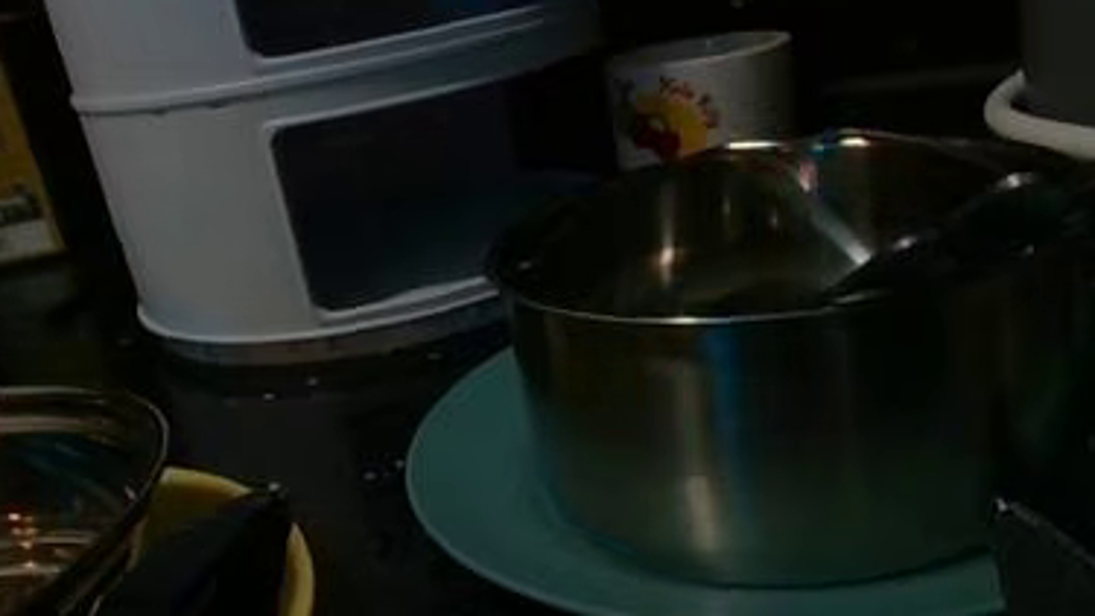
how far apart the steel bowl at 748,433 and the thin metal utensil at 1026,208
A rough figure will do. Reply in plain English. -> The thin metal utensil at 1026,208 lies at a distance from the steel bowl at 748,433 of about 8 cm.
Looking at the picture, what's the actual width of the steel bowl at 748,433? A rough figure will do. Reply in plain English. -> The width across the steel bowl at 748,433 works out to 13 cm.
